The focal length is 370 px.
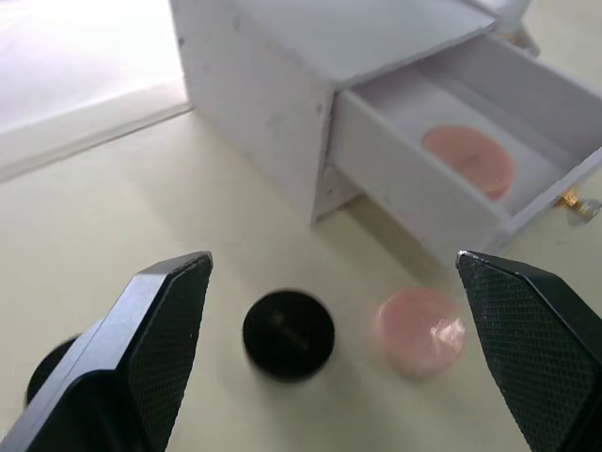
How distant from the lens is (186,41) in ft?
0.953

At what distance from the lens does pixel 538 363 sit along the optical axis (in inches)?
2.67

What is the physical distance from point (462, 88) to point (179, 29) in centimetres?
22.2

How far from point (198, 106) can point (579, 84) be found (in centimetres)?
29.3

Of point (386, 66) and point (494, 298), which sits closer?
point (494, 298)

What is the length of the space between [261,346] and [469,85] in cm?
23.3

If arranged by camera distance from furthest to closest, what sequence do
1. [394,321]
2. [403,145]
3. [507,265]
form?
[394,321] > [403,145] > [507,265]

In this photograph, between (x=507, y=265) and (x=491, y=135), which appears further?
(x=491, y=135)

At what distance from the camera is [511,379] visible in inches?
3.00

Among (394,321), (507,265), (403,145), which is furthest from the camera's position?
(394,321)

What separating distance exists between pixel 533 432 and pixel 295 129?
19.2cm

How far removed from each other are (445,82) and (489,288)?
230 mm

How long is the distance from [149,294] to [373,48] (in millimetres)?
197

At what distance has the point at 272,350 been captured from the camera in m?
0.200

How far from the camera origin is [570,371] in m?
0.060

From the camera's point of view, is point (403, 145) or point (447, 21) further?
point (447, 21)

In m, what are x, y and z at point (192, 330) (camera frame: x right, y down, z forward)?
(-0.025, 0.024, 0.084)

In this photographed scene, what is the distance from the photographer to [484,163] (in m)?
0.206

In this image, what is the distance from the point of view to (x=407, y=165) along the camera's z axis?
0.183 m

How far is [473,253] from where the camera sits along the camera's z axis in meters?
0.098

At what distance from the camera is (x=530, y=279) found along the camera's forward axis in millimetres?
73

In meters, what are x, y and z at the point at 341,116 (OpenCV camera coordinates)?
(0.022, -0.058, 0.200)

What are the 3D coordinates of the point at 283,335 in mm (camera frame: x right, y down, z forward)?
(-10, 61, 206)
